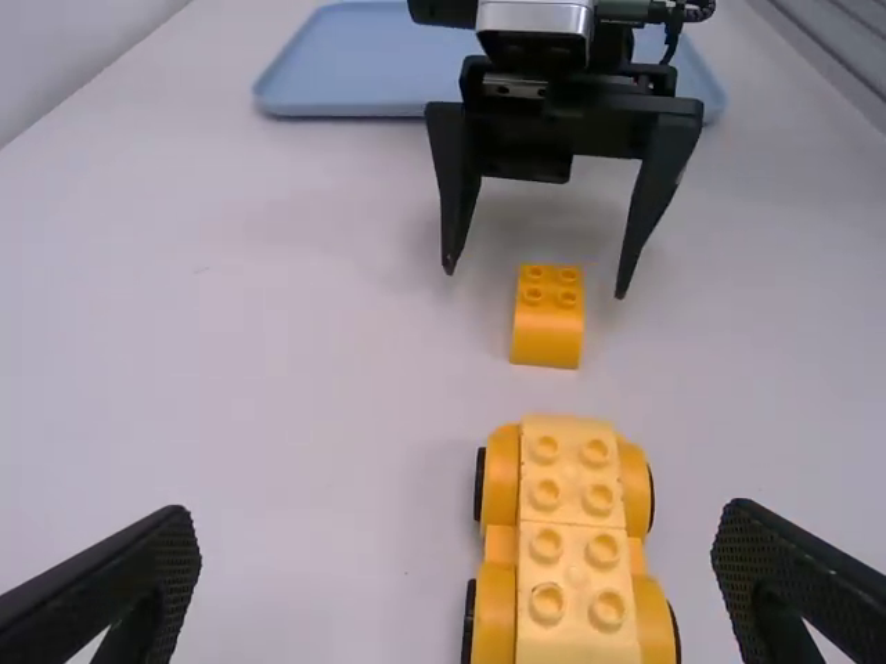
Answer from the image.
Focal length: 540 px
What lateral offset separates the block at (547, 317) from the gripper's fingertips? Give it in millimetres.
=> Something like 41 mm to the right.
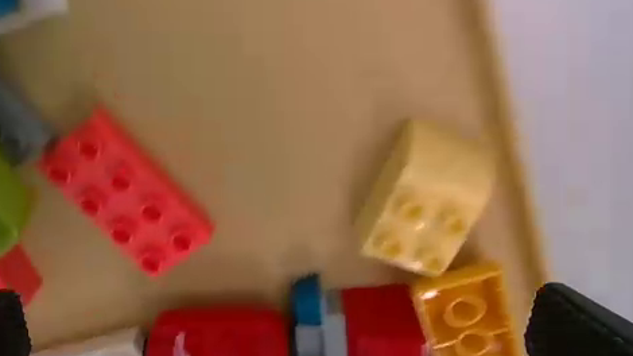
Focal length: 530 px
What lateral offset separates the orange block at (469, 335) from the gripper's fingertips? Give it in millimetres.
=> Something like 74 mm to the right.
